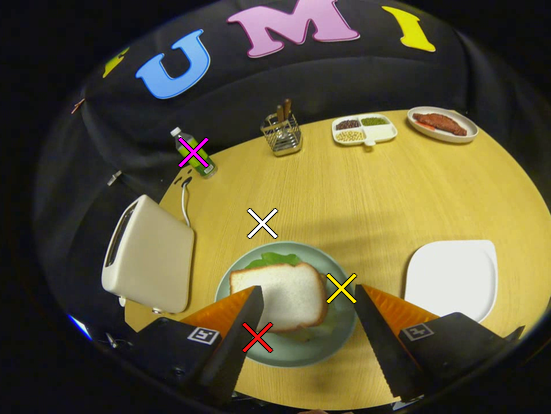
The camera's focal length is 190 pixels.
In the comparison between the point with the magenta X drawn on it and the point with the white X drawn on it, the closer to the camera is the point with the white X drawn on it.
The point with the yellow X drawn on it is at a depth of twenty centimetres.
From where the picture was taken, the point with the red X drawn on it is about twenty centimetres away.
